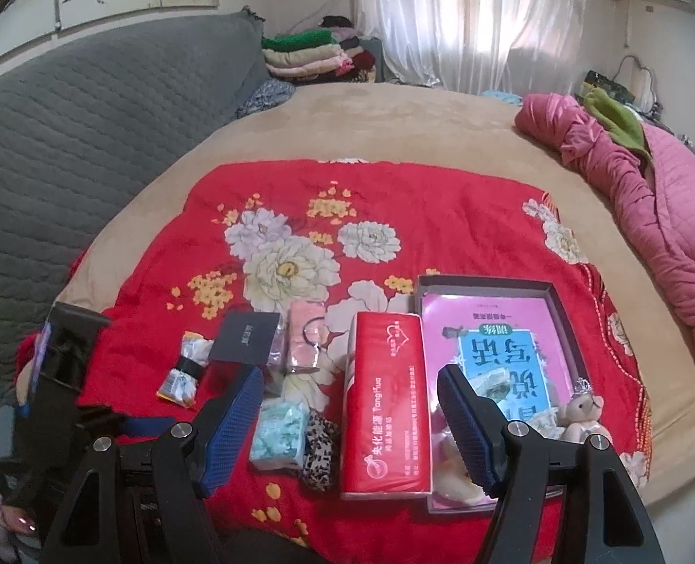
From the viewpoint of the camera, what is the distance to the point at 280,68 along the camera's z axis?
1490 mm

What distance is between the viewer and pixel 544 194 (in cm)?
60.9

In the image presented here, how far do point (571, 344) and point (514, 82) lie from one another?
114.22 inches

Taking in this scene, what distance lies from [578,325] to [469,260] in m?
0.21

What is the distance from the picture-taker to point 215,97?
40.67 inches

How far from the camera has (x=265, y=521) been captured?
0.23m

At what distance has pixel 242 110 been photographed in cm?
120.2

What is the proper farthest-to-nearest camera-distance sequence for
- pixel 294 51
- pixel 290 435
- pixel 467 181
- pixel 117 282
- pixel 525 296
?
pixel 294 51 → pixel 467 181 → pixel 117 282 → pixel 525 296 → pixel 290 435

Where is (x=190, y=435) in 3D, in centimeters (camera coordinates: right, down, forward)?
(-4.7, 4.5, 7.2)

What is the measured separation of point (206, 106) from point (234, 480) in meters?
1.28

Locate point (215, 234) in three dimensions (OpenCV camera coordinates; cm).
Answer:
(-26.1, -9.5, 54.9)

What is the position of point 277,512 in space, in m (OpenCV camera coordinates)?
(-0.073, 0.235, 0.234)

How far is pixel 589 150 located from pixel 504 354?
830 mm

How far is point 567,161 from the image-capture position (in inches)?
29.48

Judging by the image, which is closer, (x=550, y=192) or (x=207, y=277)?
(x=207, y=277)

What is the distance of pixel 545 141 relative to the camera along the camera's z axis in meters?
0.84

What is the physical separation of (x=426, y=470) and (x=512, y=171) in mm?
798

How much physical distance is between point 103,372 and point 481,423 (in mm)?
494

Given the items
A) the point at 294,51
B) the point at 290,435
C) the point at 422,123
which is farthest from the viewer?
the point at 294,51

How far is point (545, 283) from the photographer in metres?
0.39

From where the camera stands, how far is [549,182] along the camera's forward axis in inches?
26.85

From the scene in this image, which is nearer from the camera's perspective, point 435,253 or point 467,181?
point 435,253

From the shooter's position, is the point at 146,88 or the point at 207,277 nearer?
the point at 207,277
